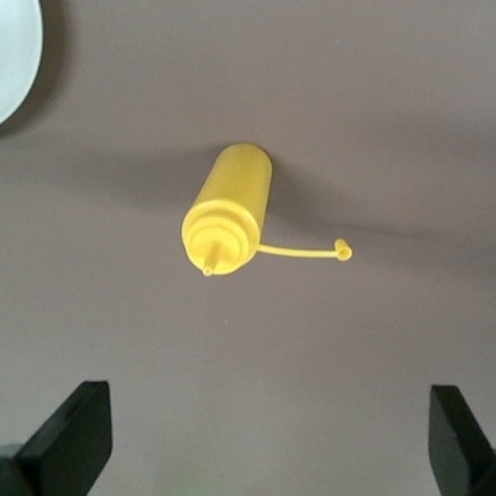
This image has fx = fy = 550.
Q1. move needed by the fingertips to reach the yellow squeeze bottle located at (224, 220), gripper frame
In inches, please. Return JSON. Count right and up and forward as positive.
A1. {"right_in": -2, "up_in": 1, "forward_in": 6}

